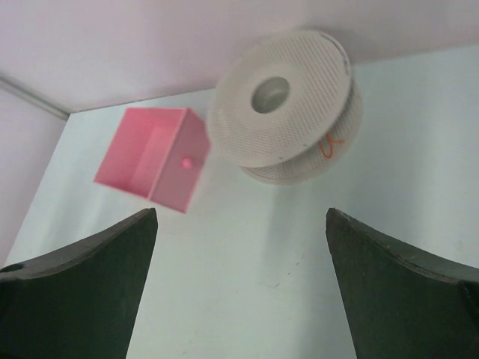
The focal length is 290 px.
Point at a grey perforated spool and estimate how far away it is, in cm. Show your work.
Position in the image: (281, 96)
Endpoints: (223, 155), (336, 42)
Size in pixels = sqrt((336 - 223)^2 + (155 - 42)^2) = 160 px
Real size ≈ 19.2 cm
Depth = focal length * real size / size in pixels = 290 * 19.2 / 160 = 34.8 cm
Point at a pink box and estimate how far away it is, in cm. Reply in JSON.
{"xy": [155, 157], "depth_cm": 54.7}
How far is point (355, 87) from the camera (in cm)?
38.6
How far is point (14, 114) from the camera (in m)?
0.769
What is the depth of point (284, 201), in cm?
38.2
